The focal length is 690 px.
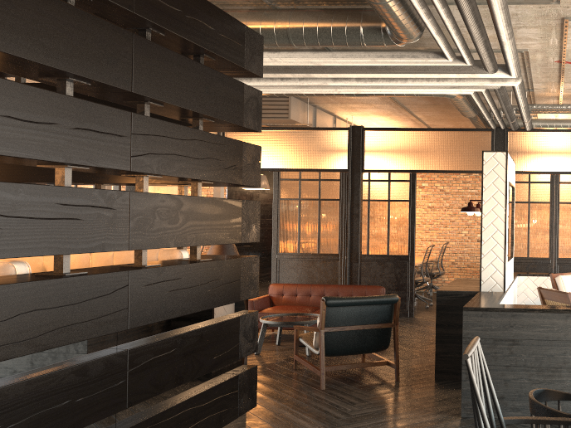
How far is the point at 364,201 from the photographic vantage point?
10.7 m

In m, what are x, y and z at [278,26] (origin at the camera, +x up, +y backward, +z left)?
(1.36, -5.32, 0.04)

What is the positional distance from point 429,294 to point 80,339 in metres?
10.7

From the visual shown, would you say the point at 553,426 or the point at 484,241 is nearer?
the point at 553,426

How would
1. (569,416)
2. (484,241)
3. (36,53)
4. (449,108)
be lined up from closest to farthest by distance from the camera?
(569,416) → (36,53) → (484,241) → (449,108)

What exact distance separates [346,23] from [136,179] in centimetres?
196

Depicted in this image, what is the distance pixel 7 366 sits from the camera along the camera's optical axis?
3.15m

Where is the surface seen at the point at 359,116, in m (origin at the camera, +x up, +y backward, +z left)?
(1.55, -11.13, -1.15)

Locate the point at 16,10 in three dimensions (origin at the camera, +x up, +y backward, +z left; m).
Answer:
(0.77, -3.09, 0.97)

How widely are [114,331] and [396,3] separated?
2.38 metres

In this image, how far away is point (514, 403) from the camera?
15.9 ft

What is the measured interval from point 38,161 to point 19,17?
22.2 inches

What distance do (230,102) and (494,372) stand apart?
2.62 m

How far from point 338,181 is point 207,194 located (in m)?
5.44

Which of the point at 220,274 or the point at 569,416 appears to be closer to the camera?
the point at 569,416

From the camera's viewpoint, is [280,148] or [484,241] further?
[280,148]

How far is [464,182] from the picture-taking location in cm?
1376

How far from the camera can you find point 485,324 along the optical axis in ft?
16.1

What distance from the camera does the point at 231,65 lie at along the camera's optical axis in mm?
4828

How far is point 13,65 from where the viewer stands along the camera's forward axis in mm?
3305

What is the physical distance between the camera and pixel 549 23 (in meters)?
5.31

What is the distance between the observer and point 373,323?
20.7ft

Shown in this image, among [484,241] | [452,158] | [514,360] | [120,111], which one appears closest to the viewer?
[120,111]
